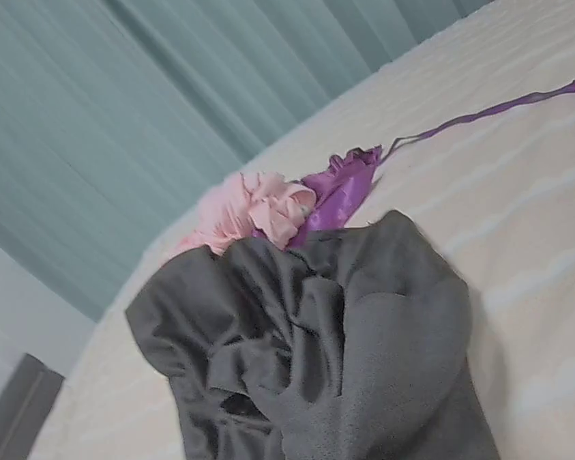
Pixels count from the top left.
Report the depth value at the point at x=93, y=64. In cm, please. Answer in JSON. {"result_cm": 148.4}
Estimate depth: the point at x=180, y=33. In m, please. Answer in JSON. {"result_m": 1.394}
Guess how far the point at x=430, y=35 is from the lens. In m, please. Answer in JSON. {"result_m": 1.283}
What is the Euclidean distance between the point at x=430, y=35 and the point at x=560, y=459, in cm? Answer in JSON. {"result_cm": 154.0}
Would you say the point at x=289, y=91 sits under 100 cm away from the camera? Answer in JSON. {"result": false}
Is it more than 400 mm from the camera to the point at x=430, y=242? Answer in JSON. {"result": false}
